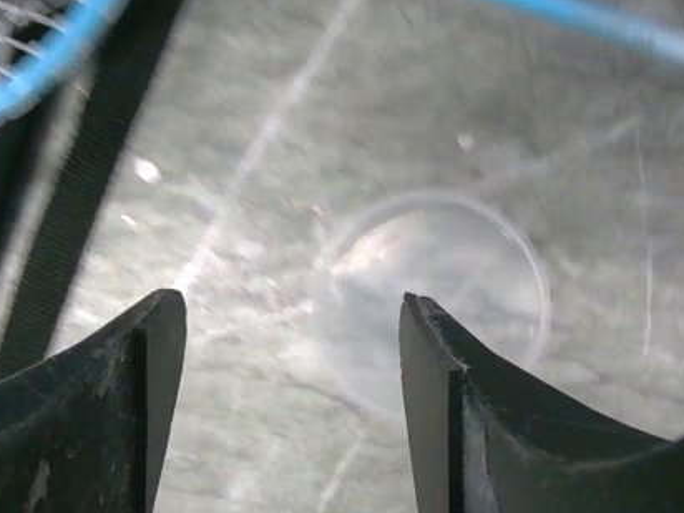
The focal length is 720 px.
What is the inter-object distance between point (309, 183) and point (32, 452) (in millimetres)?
151

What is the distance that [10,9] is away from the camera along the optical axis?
0.608 feet

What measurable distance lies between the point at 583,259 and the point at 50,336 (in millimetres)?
175

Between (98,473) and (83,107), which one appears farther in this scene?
(83,107)

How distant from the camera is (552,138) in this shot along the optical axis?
0.201 metres

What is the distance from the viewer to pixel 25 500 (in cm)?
7.0

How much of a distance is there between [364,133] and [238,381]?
0.092m

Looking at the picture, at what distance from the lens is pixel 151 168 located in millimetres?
223

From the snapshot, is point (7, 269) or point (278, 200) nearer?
point (278, 200)

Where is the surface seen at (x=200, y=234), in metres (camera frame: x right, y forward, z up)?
(-0.045, 0.226, 0.007)

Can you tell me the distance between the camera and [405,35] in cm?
19.9

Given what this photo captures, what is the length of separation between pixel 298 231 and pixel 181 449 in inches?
3.53

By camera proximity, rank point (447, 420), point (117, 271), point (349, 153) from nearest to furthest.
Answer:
1. point (447, 420)
2. point (349, 153)
3. point (117, 271)

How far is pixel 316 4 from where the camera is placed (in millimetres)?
201

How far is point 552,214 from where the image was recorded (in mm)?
207

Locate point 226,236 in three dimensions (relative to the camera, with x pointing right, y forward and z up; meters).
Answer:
(-0.036, 0.225, 0.006)

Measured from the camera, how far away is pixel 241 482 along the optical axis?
24.9 cm

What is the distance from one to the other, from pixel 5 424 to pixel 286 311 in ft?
0.488

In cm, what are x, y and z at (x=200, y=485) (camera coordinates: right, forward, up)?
(-5.0, 25.3, -7.9)

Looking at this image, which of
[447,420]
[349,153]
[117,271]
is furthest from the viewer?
[117,271]

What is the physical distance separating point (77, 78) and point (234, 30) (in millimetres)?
53

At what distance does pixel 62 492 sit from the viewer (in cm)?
7.9
